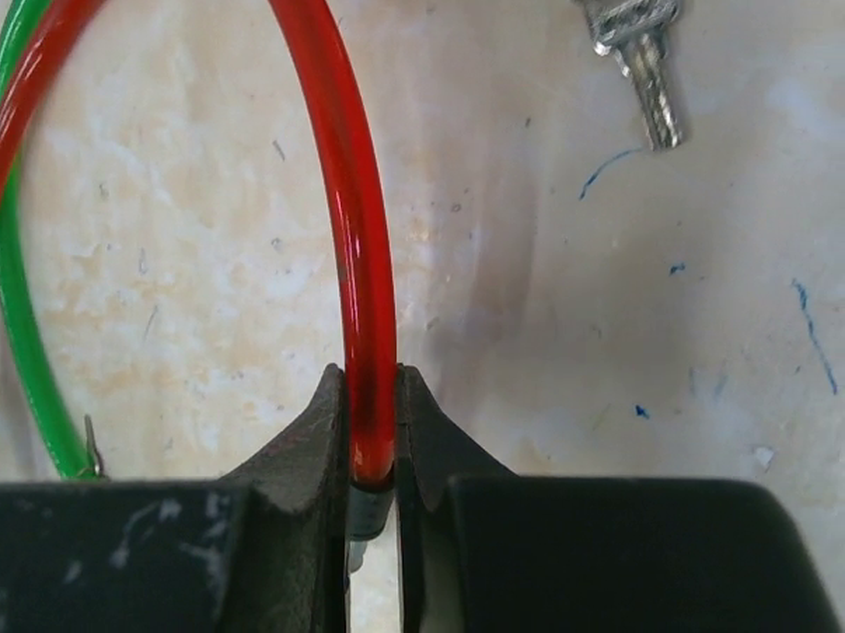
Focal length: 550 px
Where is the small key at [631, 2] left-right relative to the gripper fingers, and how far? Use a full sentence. Measured left/right from the fingertips, the small key at [631, 2] sits 5.5 centimeters right.
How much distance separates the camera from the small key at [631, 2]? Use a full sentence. Looking through the camera, the small key at [631, 2] is about 11.9 centimeters away.
